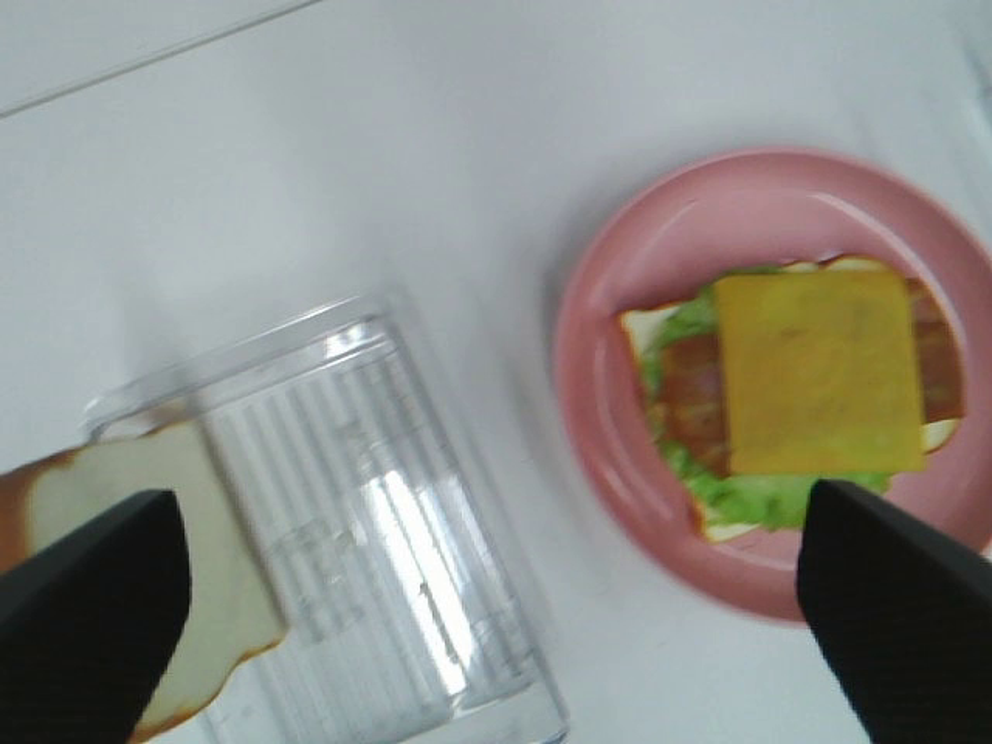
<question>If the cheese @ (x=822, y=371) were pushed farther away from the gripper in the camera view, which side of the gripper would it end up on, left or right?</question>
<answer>right</answer>
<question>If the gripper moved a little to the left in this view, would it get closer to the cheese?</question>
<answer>no</answer>
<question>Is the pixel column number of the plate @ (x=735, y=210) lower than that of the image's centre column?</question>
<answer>no</answer>
